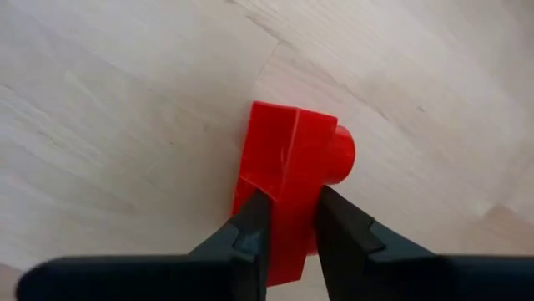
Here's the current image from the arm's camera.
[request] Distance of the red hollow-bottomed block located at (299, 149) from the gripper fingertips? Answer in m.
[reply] 0.028 m
